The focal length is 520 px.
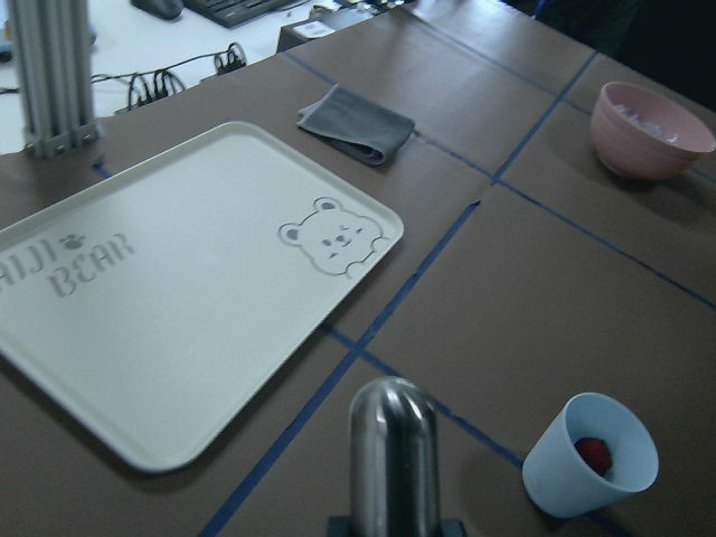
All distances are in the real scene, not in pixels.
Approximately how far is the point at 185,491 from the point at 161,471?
2.2 cm

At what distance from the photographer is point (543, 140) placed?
0.888 m

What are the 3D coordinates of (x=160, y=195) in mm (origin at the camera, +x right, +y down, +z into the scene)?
(-208, -80, 546)

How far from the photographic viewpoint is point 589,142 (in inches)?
36.67

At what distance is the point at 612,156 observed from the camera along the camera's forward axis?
32.93 inches

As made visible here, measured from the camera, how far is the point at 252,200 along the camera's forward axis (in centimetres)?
58.1

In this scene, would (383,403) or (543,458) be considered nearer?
(383,403)

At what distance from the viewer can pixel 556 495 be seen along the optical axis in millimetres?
398

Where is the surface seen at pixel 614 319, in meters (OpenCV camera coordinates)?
(0.303, 0.057, 0.615)

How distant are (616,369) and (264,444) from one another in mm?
386

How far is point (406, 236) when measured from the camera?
615 mm

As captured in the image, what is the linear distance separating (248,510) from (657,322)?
1.728ft

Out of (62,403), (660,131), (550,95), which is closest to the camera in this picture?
(62,403)

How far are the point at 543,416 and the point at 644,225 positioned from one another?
17.50 inches

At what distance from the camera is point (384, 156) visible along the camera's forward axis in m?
0.683

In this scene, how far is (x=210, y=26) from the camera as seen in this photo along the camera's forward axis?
105.7cm

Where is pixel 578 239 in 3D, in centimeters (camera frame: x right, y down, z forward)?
(30.0, -4.3, 71.0)

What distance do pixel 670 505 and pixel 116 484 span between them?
45.7 centimetres

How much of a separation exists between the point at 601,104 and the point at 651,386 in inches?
19.50

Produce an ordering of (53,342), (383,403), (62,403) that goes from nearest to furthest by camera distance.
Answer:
(383,403) < (62,403) < (53,342)

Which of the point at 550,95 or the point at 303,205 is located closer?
the point at 303,205

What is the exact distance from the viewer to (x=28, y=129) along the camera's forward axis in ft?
1.698

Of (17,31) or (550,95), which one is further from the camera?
(550,95)
